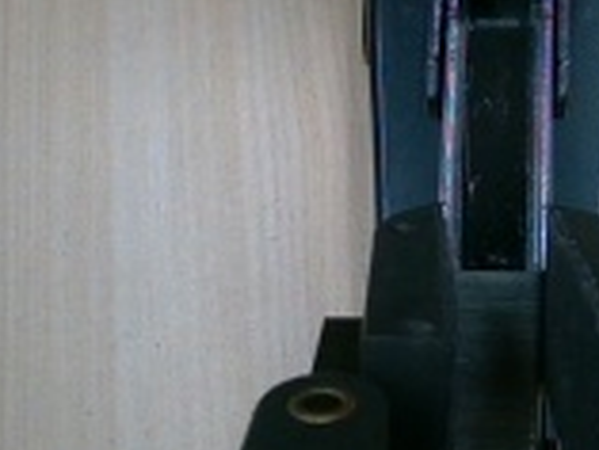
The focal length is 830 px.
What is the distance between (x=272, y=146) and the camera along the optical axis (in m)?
0.174

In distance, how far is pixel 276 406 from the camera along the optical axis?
0.238 ft

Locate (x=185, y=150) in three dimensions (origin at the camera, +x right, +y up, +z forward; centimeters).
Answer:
(-2.3, 1.6, 17.8)

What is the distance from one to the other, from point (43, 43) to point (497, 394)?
0.133 m

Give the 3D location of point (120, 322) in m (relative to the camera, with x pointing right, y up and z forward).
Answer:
(-0.035, -0.019, 0.171)

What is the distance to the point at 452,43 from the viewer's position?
118mm

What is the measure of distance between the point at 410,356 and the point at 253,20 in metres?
0.123

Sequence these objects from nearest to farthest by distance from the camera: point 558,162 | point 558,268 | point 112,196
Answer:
1. point 558,268
2. point 558,162
3. point 112,196

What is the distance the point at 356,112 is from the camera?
0.567 feet

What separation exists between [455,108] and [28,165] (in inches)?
4.05

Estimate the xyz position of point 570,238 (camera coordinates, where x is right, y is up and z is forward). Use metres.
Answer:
(0.032, -0.002, 0.093)

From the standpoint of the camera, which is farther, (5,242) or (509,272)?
(5,242)

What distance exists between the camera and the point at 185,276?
171 mm

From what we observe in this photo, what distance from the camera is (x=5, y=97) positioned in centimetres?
19.0

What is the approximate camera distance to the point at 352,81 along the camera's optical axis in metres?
0.175

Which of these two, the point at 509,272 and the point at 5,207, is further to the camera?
the point at 5,207

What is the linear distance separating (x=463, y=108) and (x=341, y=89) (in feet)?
0.198

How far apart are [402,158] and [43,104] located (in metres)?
0.080

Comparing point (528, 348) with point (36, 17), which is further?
point (36, 17)

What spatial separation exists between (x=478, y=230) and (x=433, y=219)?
0.013 metres

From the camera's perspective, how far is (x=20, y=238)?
18.0cm

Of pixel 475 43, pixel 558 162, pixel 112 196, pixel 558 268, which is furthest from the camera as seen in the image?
pixel 112 196

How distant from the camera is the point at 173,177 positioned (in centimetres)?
17.7
